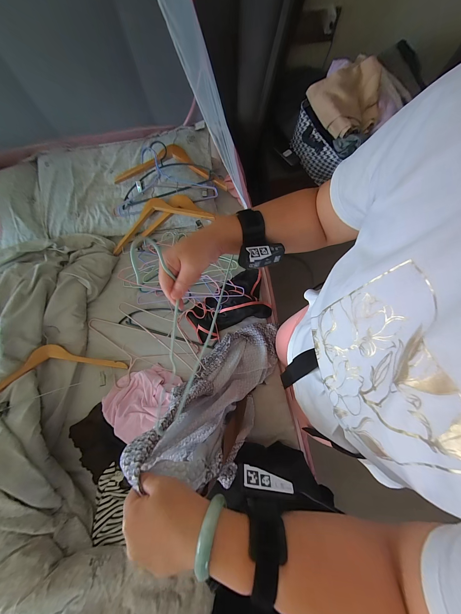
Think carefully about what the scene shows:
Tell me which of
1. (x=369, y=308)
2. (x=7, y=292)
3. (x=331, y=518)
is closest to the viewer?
(x=369, y=308)

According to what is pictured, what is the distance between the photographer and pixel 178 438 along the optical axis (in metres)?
0.408

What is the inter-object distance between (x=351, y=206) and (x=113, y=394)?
2.734 ft

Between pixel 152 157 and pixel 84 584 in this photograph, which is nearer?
pixel 84 584

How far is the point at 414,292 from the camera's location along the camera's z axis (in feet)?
0.622

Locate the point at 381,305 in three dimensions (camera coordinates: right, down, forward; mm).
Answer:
(144, -1, 217)

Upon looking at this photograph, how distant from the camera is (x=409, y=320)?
197 mm

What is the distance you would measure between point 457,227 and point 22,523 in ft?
3.194

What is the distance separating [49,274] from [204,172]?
2.250ft

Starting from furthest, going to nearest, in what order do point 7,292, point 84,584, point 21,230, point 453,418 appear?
1. point 21,230
2. point 7,292
3. point 84,584
4. point 453,418

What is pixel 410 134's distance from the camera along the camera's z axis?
0.188 metres

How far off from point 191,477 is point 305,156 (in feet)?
3.672

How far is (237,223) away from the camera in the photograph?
1.133 feet

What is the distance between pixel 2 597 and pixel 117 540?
0.746 ft

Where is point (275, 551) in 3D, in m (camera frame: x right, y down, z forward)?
(0.044, 0.238, 0.220)

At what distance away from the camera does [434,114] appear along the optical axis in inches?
6.69

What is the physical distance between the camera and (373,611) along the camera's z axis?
7.45 inches

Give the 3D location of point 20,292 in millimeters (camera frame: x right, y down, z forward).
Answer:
(-717, -50, 777)

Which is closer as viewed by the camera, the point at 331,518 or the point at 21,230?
the point at 331,518

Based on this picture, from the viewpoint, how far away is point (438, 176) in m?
0.172

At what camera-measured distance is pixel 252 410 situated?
2.323ft

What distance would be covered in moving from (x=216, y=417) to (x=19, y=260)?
2.970 feet

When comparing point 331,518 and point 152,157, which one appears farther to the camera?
point 152,157
